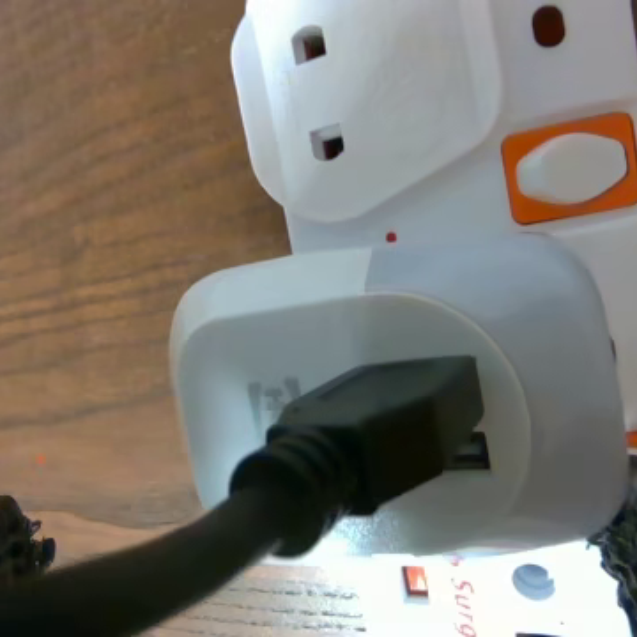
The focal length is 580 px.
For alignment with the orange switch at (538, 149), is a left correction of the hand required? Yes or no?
no
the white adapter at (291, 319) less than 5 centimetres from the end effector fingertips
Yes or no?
yes
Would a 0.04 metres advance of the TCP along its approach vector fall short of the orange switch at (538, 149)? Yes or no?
no
